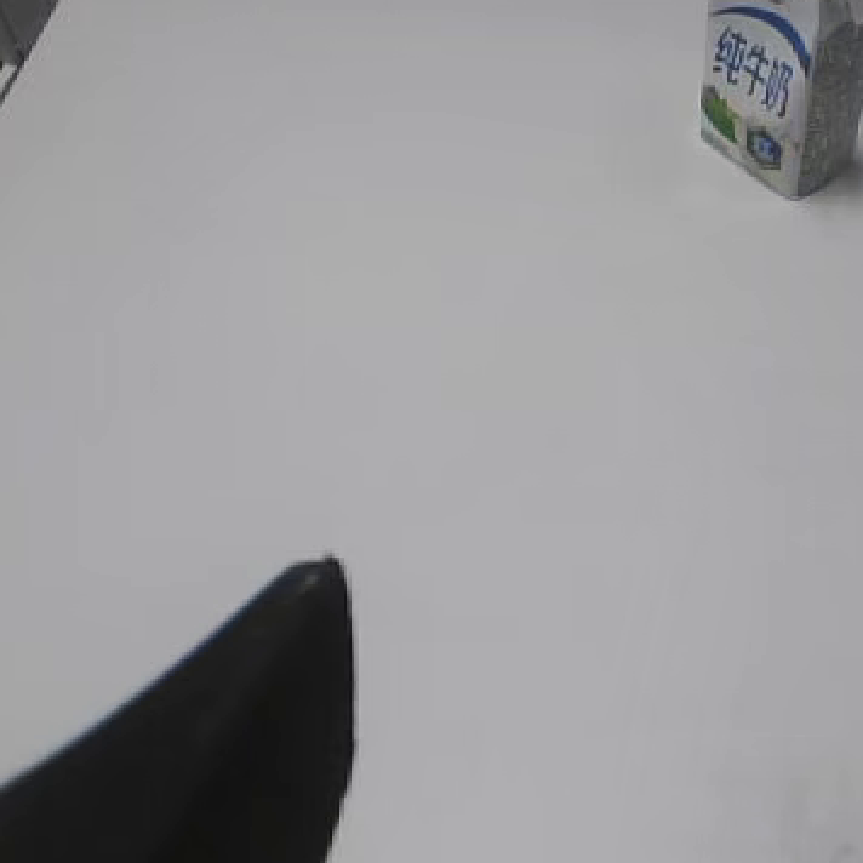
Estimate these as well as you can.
Pulling the blue-topped upright white carton located at [791, 54] toward the side edge of the photo it's farthest from: right or left?
A. left B. right
Answer:
A
The blue-topped upright white carton located at [791, 54] sits toward which compass direction, east or west, if this photo was taken with the camera level and looking south?
A. west B. east
Answer:
A
